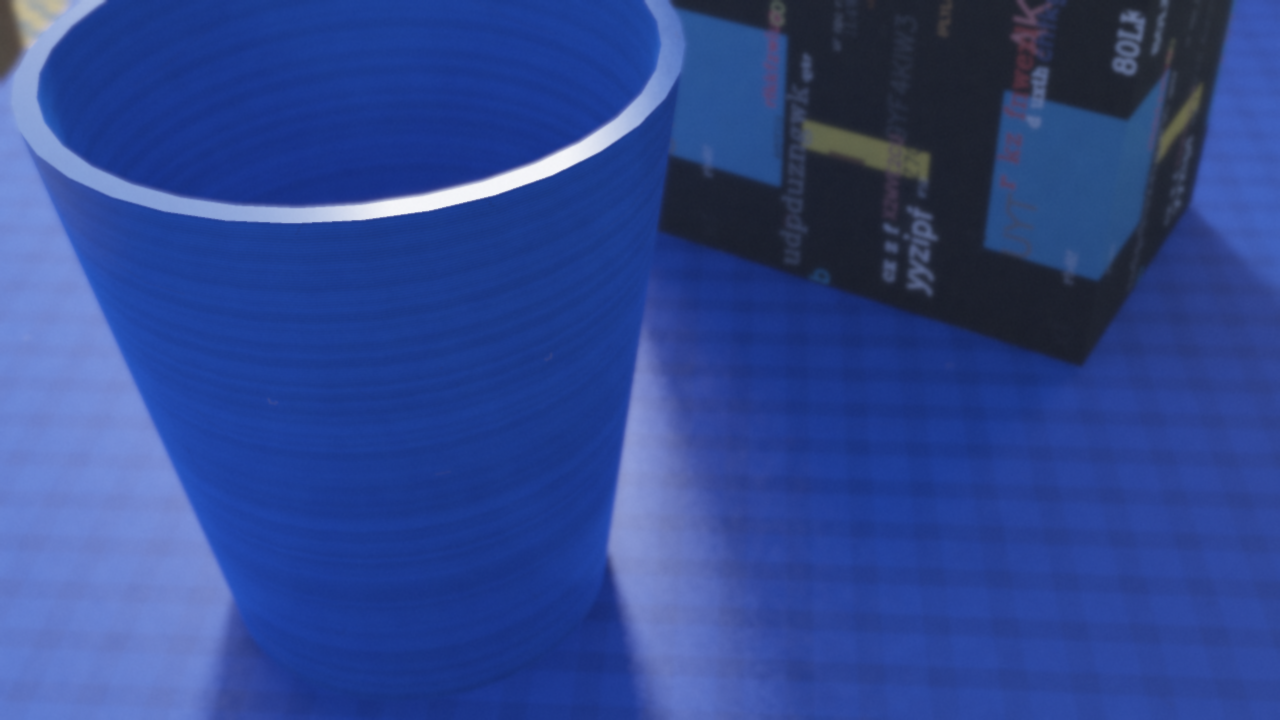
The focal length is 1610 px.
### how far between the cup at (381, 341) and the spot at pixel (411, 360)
0.5 cm

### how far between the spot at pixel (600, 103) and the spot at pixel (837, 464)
8.0 cm

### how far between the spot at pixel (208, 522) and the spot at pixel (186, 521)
4.6 cm

